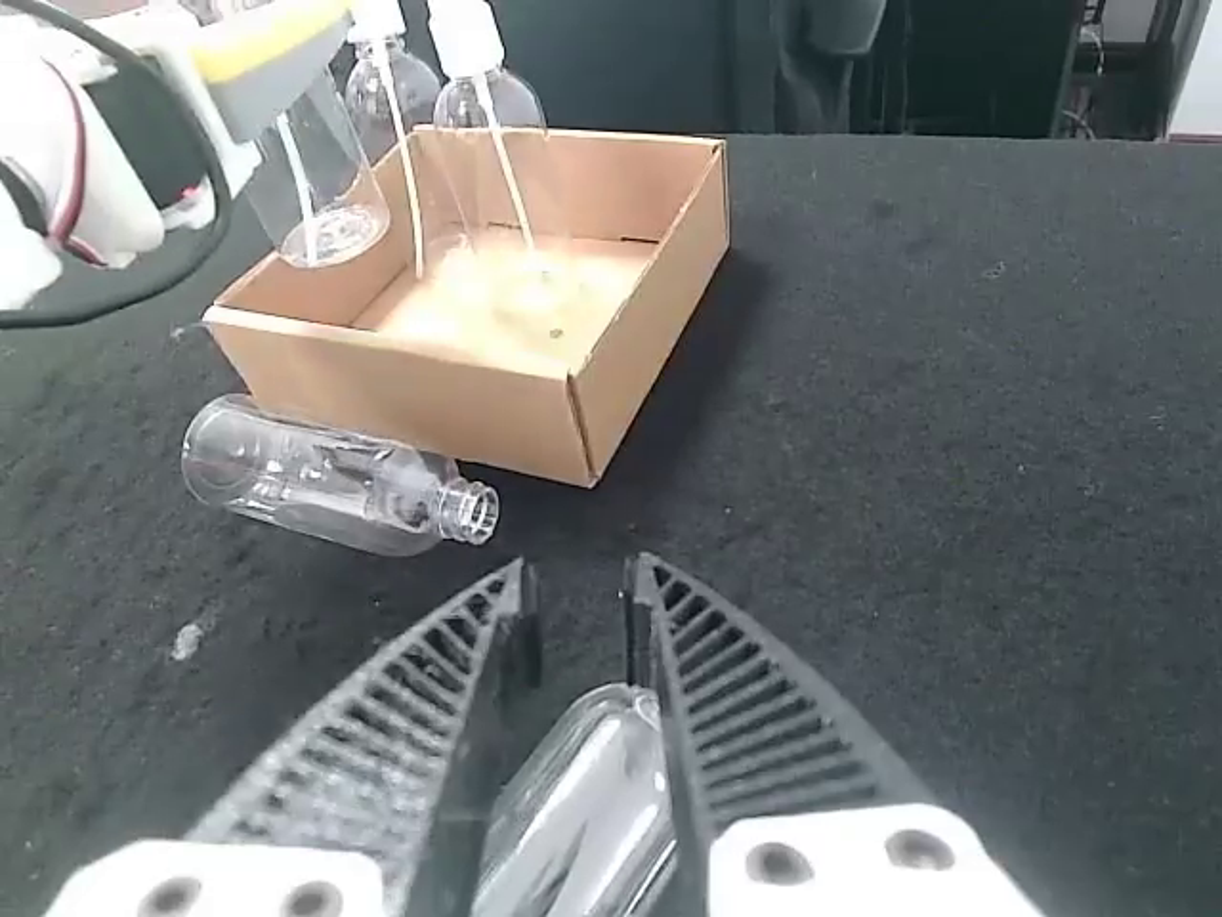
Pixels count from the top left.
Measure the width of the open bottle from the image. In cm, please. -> 3.6 centimeters
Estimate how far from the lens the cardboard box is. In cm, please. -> 25.8 centimeters
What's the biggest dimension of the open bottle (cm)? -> 10.8 centimeters
